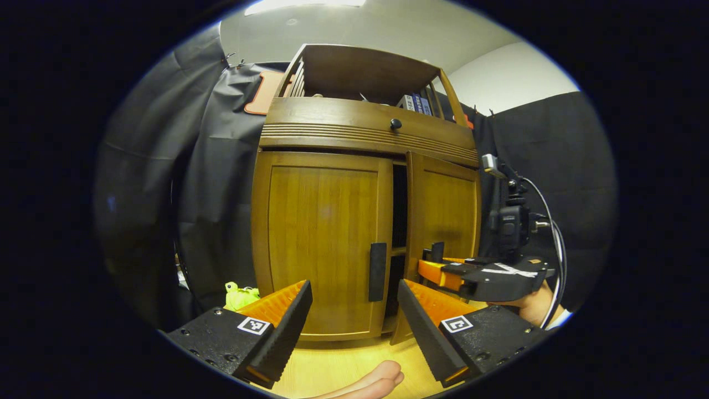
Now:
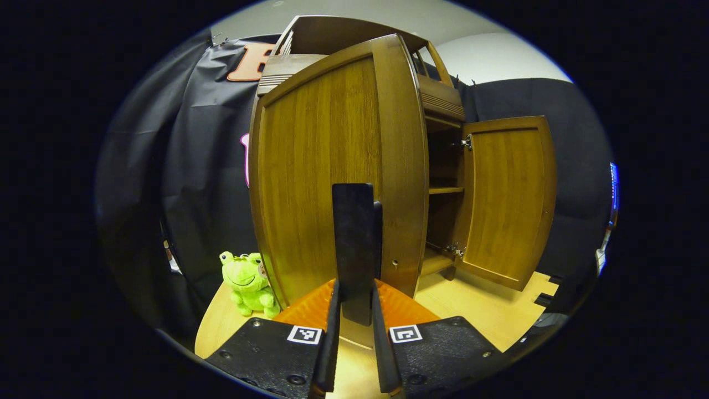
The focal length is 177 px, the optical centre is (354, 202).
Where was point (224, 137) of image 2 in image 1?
[240, 173]
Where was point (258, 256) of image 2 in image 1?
[258, 291]
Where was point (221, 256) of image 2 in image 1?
[227, 285]
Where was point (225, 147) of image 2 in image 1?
[240, 183]
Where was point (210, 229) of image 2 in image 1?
[221, 258]
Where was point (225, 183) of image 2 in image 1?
[239, 217]
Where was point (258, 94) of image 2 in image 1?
[259, 148]
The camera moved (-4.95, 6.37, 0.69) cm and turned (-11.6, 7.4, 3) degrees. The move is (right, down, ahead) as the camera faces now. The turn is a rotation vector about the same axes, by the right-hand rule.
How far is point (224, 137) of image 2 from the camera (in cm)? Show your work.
Same point in image 1: (240, 173)
Lens distortion: too large to triangulate
Depth ≈ 50.7 cm
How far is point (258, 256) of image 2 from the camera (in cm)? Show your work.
Same point in image 1: (258, 291)
Lens distortion: too large to triangulate
Depth ≈ 41.2 cm
